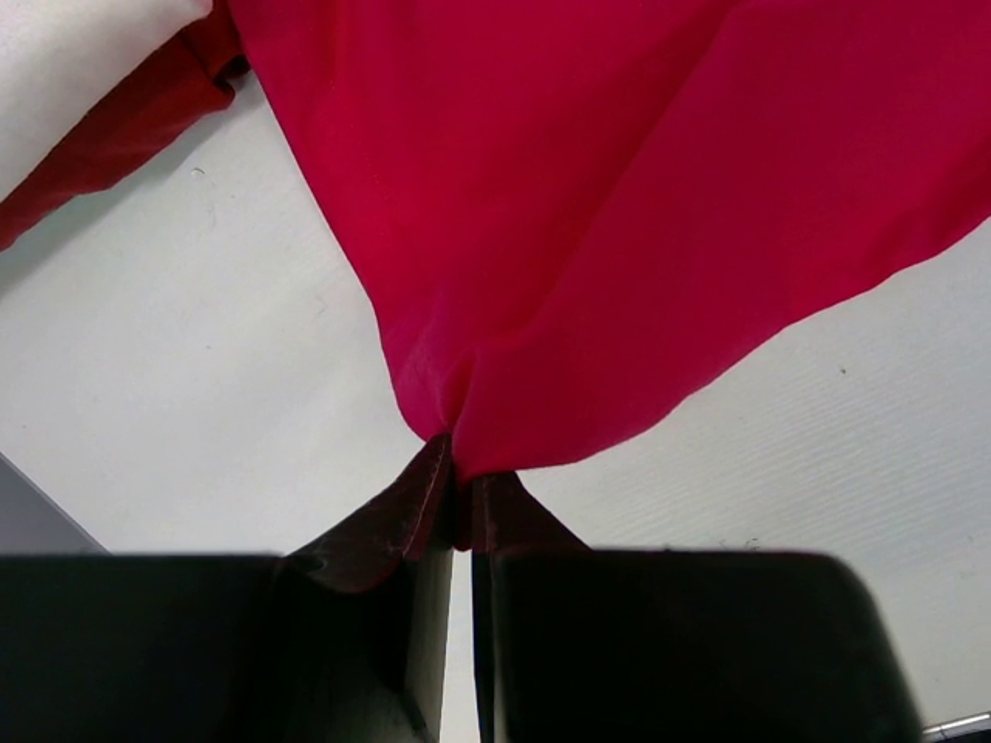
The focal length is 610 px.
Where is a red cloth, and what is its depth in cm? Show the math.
Pixel: (582, 200)
Opposite edges: (339, 238), (957, 238)
Span in the image = 957 - 339 = 618 px
Physical span ~ 20.3 cm
Depth = focal length * physical span / span in the image = 610 * 20.3 / 618 = 20.0 cm
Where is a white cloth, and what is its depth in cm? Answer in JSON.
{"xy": [67, 50], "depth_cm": 14.5}
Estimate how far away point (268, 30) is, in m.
0.18
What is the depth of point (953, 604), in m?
0.25
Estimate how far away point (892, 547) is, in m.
0.25
